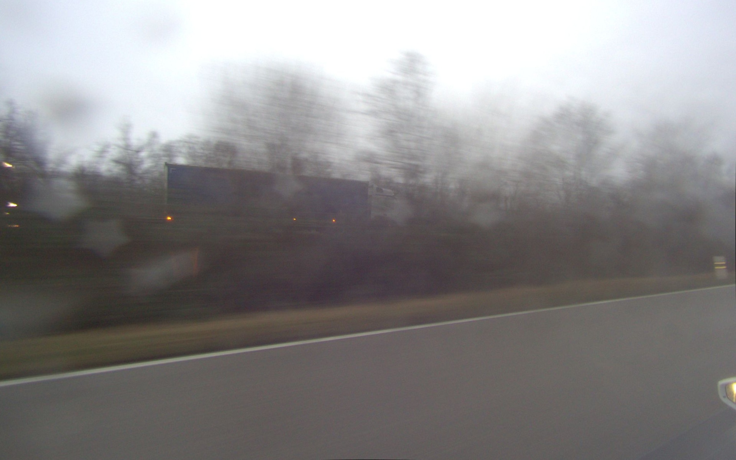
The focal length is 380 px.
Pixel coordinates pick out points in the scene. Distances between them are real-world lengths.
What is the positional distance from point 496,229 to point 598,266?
9797 mm

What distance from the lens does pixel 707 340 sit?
5.55 m

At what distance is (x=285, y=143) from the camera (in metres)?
12.0

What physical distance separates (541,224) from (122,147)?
21660 millimetres

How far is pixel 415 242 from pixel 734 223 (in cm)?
2754

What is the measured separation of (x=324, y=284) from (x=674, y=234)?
20.4 m

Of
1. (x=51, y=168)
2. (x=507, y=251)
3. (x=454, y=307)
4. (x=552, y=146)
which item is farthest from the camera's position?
(x=552, y=146)

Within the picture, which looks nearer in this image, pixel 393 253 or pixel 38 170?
pixel 38 170

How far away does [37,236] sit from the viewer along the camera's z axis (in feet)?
24.3

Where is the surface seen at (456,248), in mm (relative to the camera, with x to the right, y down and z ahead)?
(2801, 482, 12334)

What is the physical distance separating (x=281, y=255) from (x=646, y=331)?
7.52m

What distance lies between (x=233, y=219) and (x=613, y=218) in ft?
56.4

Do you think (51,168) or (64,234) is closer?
(64,234)

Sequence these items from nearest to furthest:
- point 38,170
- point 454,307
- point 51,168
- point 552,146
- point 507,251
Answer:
point 454,307
point 38,170
point 51,168
point 507,251
point 552,146

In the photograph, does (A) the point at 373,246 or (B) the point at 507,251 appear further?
(B) the point at 507,251

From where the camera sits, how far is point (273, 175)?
1196 centimetres

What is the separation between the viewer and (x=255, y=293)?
8.70 metres

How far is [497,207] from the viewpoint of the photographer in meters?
13.8

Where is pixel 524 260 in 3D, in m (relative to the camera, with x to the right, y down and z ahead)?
(5.50, 0.95, 13.54)

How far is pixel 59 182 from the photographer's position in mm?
10121

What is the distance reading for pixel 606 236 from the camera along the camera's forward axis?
59.2 feet

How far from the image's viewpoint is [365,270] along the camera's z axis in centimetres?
1097

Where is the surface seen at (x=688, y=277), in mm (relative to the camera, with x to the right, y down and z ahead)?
(11448, 1552, 13606)
